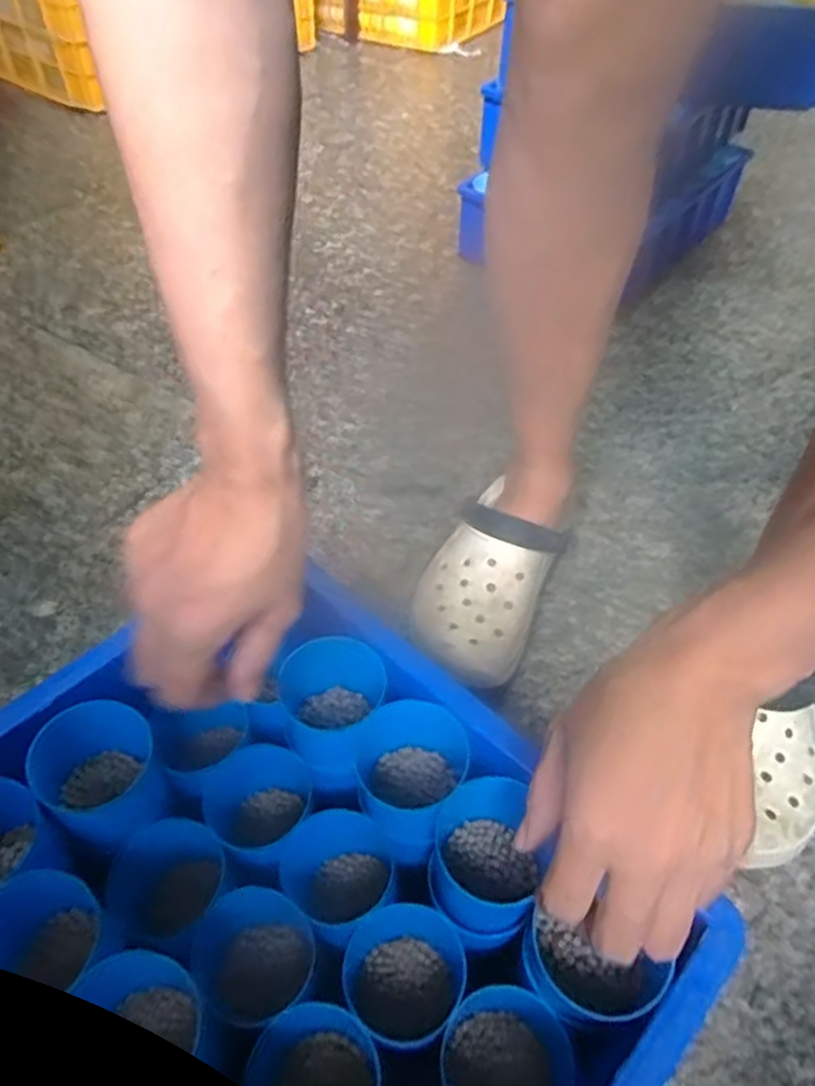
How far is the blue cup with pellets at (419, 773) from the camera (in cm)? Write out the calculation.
Endpoints: (413, 700), (413, 867)
True size: about 9.8 cm
Size in the image = 867 - 700 = 167 px
Focal length: about 720 px
Distance = focal length * true size / size in the image = 720 * 9.8 / 167 = 42.3 cm
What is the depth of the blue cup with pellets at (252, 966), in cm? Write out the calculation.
Endpoints: (252, 887), (252, 1029)
True size: about 7.9 cm
Size in the image = 1029 - 887 = 142 px
Distance = focal length * true size / size in the image = 720 * 7.9 / 142 = 40.1 cm
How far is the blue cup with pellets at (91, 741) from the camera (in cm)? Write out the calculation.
Endpoints: (60, 712), (140, 828)
True size: about 8.0 cm
Size in the image = sqrt((140 - 60)^2 + (828 - 712)^2) = 141 px
Distance = focal length * true size / size in the image = 720 * 8.0 / 141 = 40.9 cm
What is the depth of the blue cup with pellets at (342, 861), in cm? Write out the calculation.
Endpoints: (335, 810), (335, 927)
True size: about 6.9 cm
Size in the image = 927 - 810 = 117 px
Distance = focal length * true size / size in the image = 720 * 6.9 / 117 = 42.5 cm
